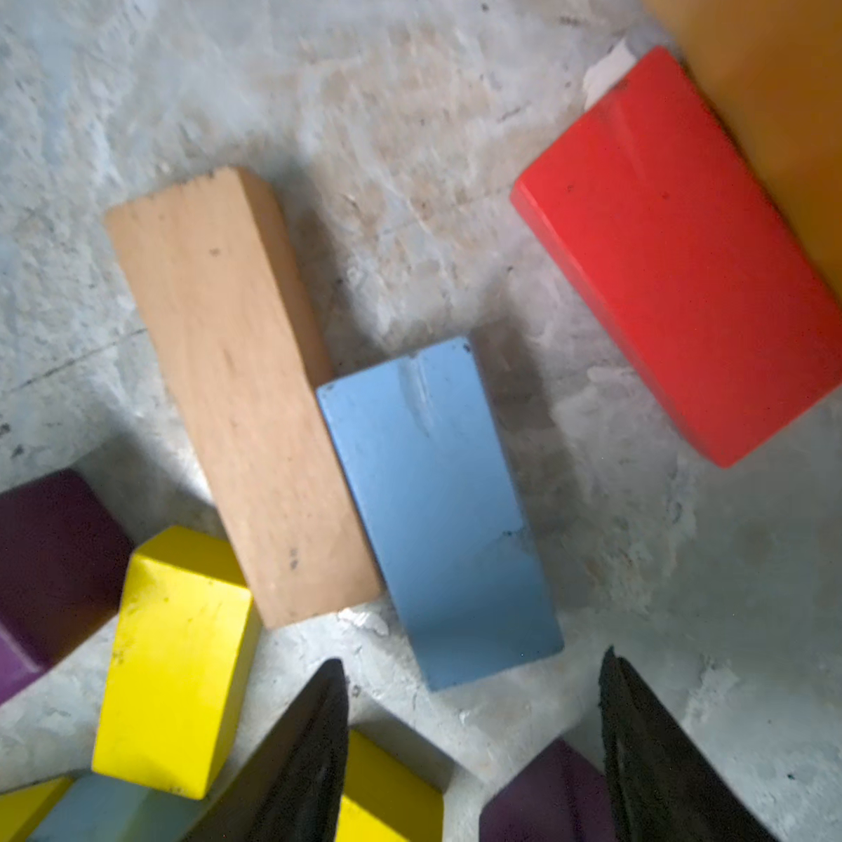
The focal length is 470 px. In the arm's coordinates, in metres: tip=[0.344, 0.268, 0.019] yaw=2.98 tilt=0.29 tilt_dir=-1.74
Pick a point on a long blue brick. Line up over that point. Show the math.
Long blue brick: pixel (407, 413)
Going straight down, the gripper lands at: (466, 685)
Gap right in the image ≈ -0.011 m
Gap up in the image ≈ 0.053 m
Image right, in the arm's axes = (cos(yaw), sin(yaw)) = (cos(2.98), sin(2.98)) = (-0.987, 0.161)
Image up, in the arm's axes = (-sin(yaw), cos(yaw)) = (-0.161, -0.987)
Move = gap right · image right + gap up · image up = -0.011 · (-0.987, 0.161) + 0.053 · (-0.161, -0.987) = (0.002, -0.054) m
Target = tip + move = (0.344, 0.268) + (0.002, -0.054) = (0.346, 0.214) m
Distance to move = √(0.002² + (-0.054)²) = 0.054 m
Lined up before moving (within 0.02 m)? 0.054 ≥ 0.02, so no
